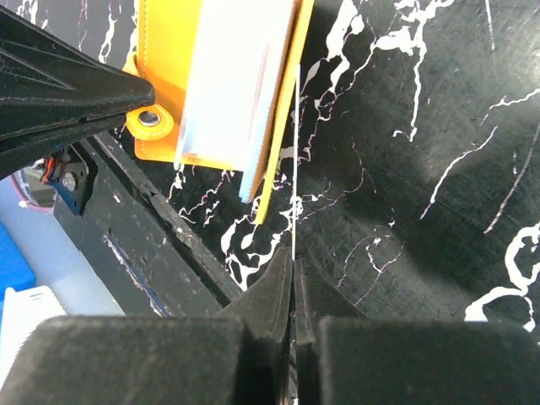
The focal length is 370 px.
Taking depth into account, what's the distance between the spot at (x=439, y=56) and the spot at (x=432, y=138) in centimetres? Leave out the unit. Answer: 3.7
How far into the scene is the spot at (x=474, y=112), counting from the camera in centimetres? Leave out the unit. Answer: 15.5
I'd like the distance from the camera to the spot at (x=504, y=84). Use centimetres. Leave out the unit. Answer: 14.6
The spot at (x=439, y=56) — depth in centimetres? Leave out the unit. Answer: 16.0
